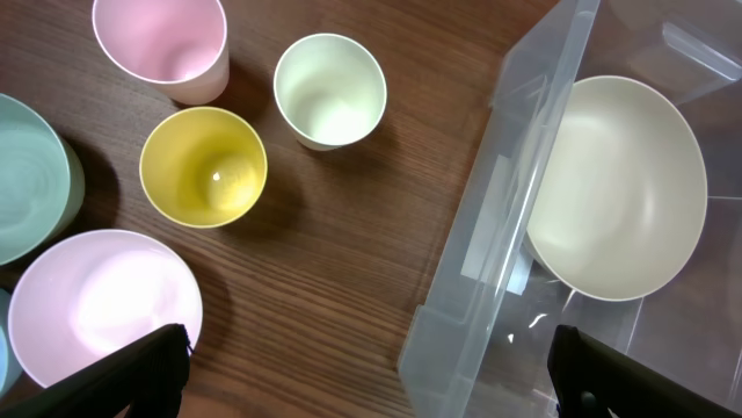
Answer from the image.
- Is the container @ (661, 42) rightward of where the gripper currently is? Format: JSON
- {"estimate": true}
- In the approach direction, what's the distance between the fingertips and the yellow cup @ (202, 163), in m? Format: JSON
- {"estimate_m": 0.222}
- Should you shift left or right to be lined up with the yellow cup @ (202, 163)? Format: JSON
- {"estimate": "left"}
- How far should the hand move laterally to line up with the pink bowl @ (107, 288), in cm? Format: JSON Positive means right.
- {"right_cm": -20.9}
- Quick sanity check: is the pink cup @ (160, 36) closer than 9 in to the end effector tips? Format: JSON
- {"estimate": false}
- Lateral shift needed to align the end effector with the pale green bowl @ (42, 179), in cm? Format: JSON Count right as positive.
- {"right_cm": -25.4}
